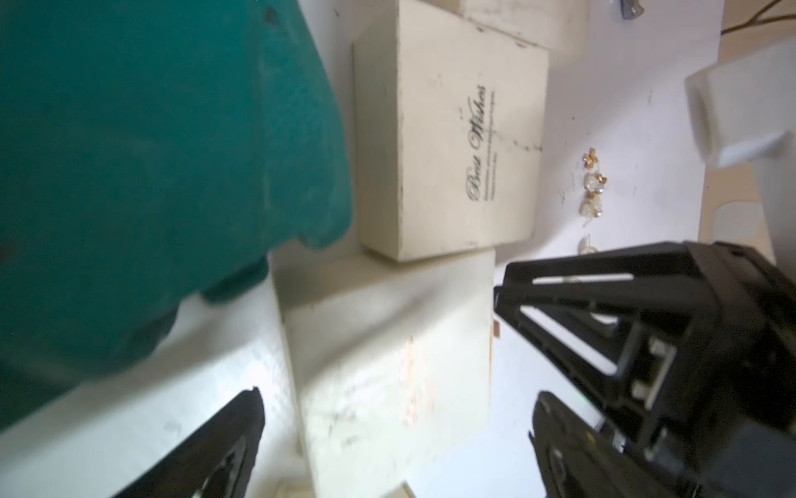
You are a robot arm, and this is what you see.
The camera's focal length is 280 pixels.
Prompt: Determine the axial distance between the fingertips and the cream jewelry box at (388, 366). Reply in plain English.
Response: The approach depth from the fingertips to the cream jewelry box at (388, 366) is about 13 millimeters.

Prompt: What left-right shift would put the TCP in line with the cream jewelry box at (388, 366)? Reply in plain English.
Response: The TCP must translate sideways to align with the cream jewelry box at (388, 366), by 3 millimeters to the left.

